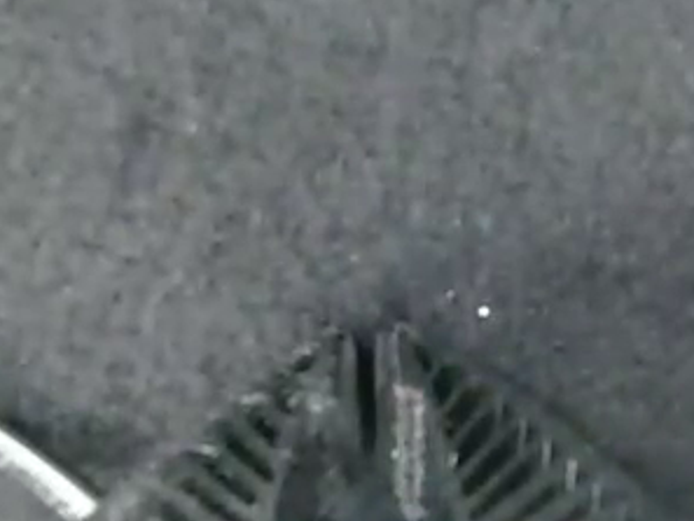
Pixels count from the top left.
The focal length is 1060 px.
Query: What's the camera depth reading for the spot at pixel x=40, y=384?
Result: The spot at pixel x=40, y=384 appears at a camera distance of 5.2 inches.
Query: Is it more than 8 inches from the camera to the spot at pixel x=167, y=286? Return a boolean.
Result: false
Query: If I'm looking through this camera, how far away is the spot at pixel x=269, y=127?
Result: The z-distance from the camera to the spot at pixel x=269, y=127 is 4.8 inches.
